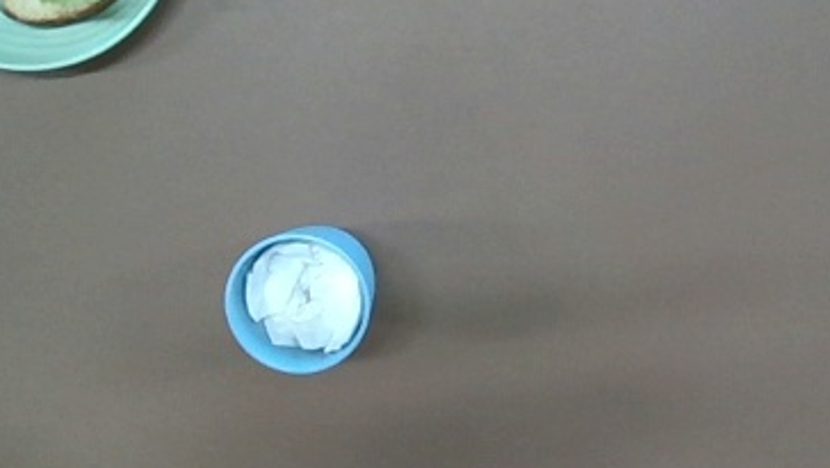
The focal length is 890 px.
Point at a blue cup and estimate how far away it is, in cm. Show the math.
Location: (297, 361)
Edge pixels: (226, 300), (372, 300)
Span in pixels = 372 − 226 = 146 px
True span ≈ 8.2 cm
Depth = focal length × true span ÷ span in pixels = 890 × 8.2 ÷ 146 = 50.0 cm
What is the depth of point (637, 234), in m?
0.59
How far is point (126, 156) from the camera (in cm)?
56.6
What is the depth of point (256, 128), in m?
0.56
